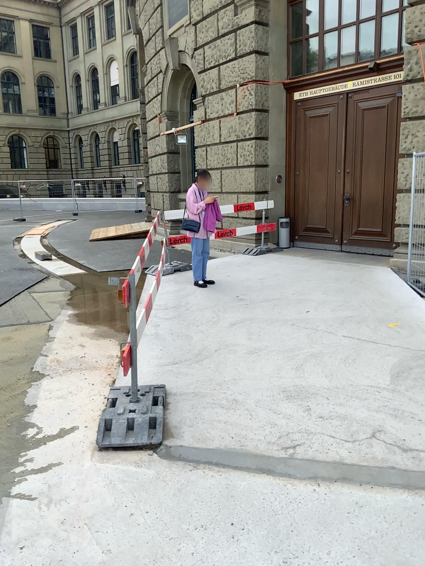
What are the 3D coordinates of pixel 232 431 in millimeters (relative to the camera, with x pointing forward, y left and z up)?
(3004, -121, -956)

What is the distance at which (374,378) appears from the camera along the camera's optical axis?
3723 mm

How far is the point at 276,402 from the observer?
11.0ft

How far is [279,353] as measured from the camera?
13.9 feet

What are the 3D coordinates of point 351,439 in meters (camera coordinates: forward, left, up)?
(2.89, -0.85, -0.97)

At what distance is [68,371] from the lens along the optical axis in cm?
413

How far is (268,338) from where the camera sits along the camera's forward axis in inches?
181

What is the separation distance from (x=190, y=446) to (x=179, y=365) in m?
1.25

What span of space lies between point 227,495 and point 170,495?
0.97 ft

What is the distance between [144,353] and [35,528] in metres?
2.17

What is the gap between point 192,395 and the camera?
11.4 feet

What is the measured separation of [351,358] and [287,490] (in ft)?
6.14

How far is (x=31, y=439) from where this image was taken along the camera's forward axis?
2963 mm

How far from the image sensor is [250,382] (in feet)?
12.1

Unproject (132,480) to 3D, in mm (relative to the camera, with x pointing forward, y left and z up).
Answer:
(2547, 436, -1074)

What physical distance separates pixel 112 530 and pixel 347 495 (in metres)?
1.19

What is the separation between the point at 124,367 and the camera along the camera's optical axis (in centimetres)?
312
